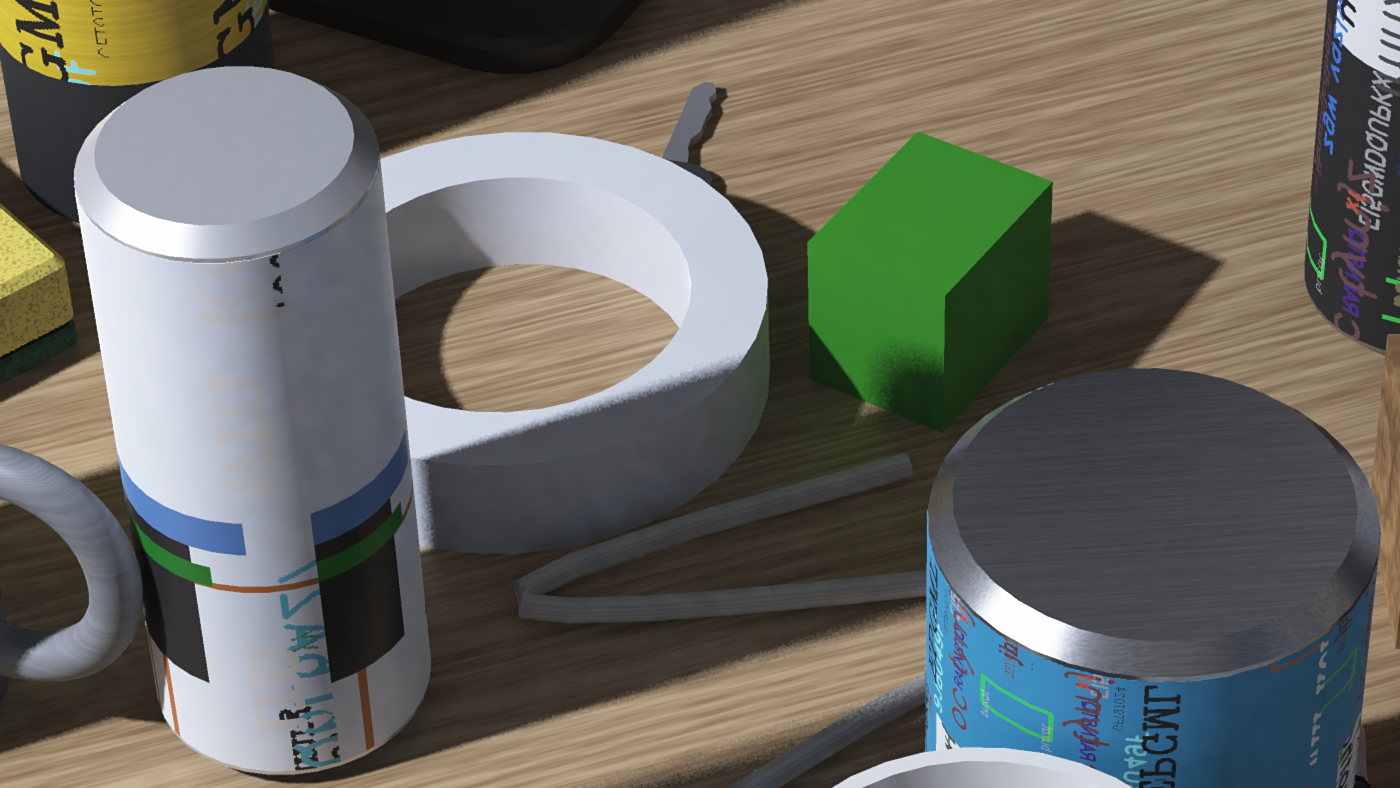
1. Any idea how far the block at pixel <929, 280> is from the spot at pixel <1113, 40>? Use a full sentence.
The straight-line distance between the block at pixel <929, 280> and the spot at pixel <1113, 40> is 14.3 cm.
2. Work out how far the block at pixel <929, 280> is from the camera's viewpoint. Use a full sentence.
The distance between the lens and the block at pixel <929, 280> is 83.7 cm.
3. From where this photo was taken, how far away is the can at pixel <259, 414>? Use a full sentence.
The scene depth at the can at pixel <259, 414> is 72.5 cm.
